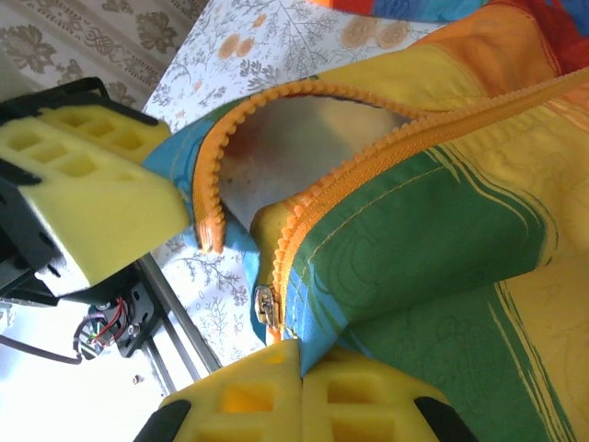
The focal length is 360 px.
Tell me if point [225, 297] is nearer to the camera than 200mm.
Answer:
No
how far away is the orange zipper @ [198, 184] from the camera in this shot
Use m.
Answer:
About 0.095m.
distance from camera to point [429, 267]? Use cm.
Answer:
8.2cm, roughly.
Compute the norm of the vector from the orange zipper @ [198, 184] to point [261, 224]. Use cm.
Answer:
Close to 2.1cm.
